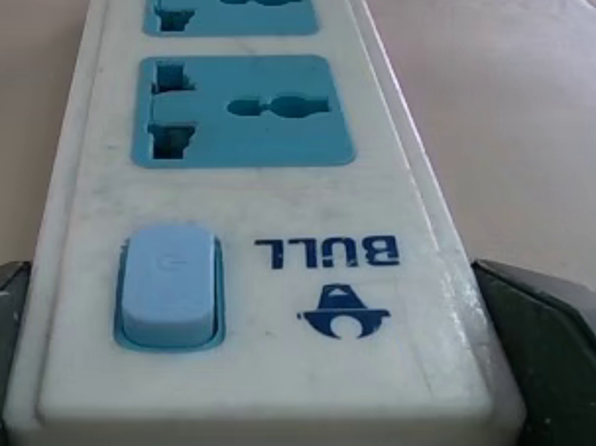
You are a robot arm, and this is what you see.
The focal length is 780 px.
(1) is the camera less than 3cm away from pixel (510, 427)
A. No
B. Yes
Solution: A
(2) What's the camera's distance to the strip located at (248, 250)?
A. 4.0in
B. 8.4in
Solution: A
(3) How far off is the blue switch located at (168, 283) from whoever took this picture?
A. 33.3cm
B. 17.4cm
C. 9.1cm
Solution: C
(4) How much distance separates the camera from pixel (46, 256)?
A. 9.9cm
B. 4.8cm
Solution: A
